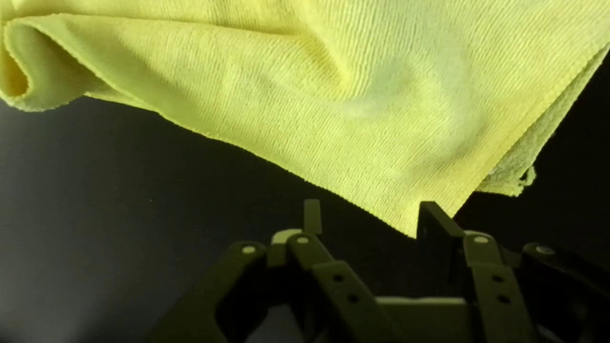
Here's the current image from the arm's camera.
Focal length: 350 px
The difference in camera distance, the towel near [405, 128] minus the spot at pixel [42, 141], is -0.067 m.
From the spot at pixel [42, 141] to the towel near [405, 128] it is 0.245 m.
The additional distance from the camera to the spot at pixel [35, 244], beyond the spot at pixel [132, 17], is 0.082 m.
